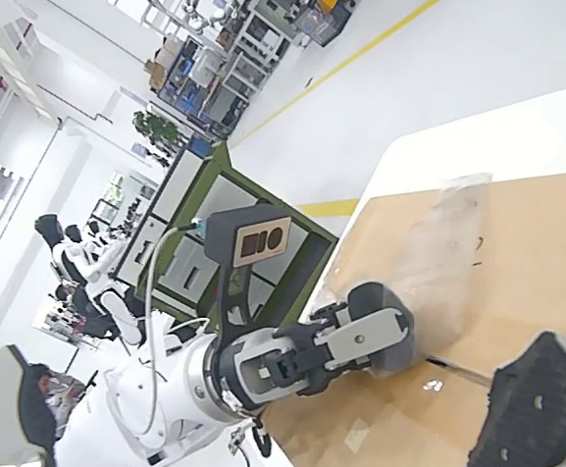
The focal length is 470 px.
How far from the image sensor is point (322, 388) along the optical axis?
0.967ft

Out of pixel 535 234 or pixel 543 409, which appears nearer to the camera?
pixel 543 409

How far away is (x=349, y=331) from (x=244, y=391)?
9.5cm

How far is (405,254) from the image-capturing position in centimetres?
35.0

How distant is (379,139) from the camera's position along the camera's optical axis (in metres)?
2.691

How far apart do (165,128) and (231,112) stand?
81.2 cm

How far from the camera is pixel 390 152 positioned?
88.5 cm

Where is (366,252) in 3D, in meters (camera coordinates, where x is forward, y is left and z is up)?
(0.410, -0.070, -0.017)

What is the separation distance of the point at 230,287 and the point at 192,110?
5.834 m

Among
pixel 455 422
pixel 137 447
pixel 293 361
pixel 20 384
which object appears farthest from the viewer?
pixel 137 447

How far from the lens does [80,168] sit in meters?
6.059

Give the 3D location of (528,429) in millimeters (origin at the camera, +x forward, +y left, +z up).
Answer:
(77, -43, -34)

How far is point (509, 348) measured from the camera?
8.97 inches

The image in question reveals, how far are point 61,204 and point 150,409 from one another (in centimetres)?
626.4

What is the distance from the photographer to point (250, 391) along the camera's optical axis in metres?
0.315

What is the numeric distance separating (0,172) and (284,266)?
5.254m

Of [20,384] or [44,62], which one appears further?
[44,62]

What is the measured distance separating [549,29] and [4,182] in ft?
20.163

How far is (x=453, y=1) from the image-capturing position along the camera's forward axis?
114.51 inches

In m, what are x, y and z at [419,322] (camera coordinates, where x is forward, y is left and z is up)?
(0.291, -0.085, -0.055)

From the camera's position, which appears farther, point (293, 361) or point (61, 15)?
point (61, 15)

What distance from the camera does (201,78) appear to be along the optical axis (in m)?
5.824

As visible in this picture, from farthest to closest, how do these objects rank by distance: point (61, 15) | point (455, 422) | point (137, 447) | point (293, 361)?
point (61, 15) > point (137, 447) > point (293, 361) > point (455, 422)
